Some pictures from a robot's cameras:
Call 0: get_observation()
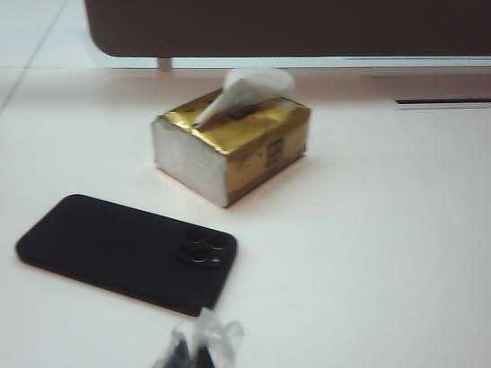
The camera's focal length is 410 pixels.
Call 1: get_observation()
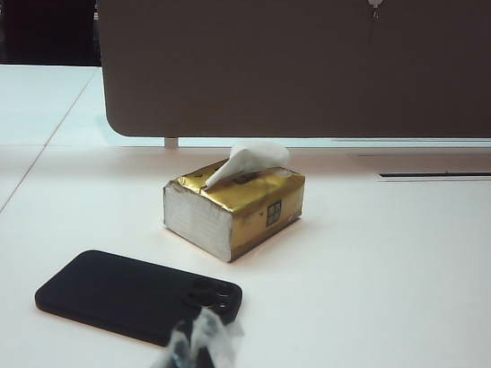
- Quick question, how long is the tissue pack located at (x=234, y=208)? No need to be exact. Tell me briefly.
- Roughly 16 centimetres at its longest.
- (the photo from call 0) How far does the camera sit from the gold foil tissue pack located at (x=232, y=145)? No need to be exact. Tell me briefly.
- 35 centimetres.
